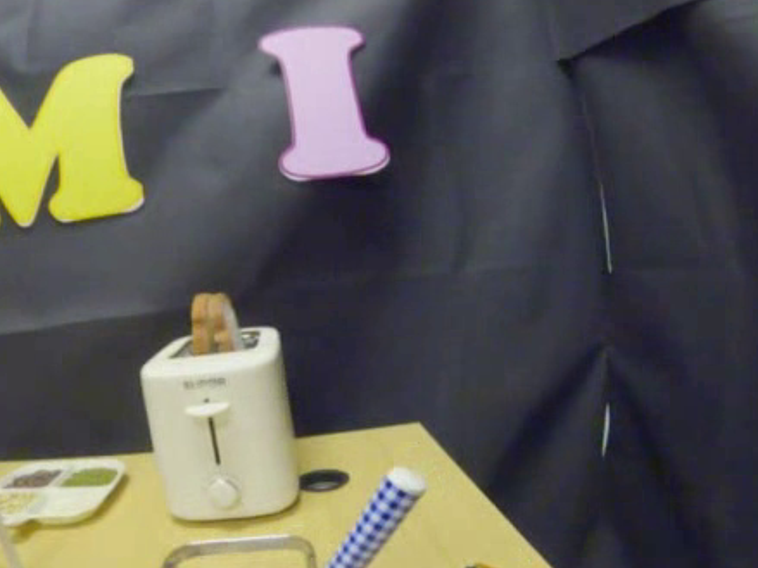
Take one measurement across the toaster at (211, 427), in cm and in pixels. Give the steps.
Real size ≈ 12.6 cm
Edges: (151, 437), (291, 416)
Size in pixels = √((291 − 151)² + (437 − 416)²) = 142 px
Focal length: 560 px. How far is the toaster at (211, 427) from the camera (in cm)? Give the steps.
Distance from the camera = focal length × real size ÷ size in pixels = 560 × 12.6 ÷ 142 = 49.7 cm
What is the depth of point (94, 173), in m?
0.730
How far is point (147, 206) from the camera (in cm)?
75.0
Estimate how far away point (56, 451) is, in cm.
76.9
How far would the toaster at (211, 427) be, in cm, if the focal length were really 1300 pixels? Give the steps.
Distance from the camera = focal length × real size ÷ size in pixels = 1300 × 12.6 ÷ 142 = 115.4 cm
